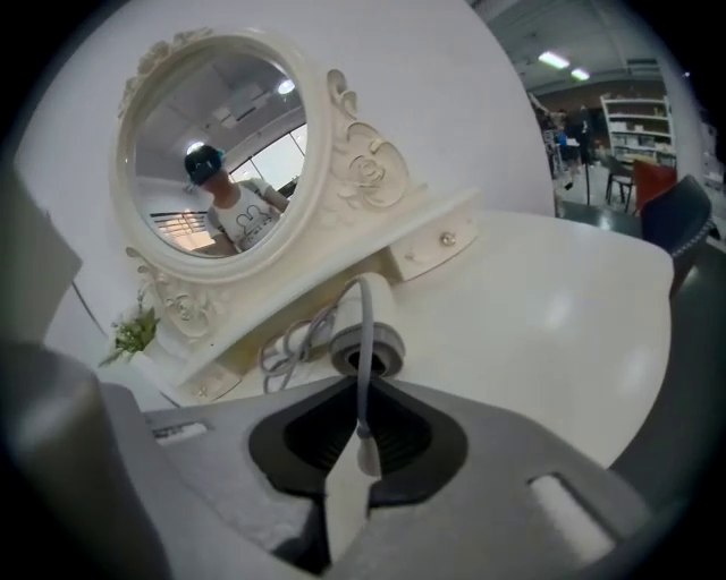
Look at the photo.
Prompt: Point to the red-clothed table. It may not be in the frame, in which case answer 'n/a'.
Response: n/a

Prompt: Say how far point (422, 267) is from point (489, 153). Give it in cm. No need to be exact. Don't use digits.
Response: Forty-two centimetres

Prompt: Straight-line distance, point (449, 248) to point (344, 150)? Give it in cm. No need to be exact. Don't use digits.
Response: Twenty-six centimetres

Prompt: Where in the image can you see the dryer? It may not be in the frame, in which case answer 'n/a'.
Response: (391, 341)

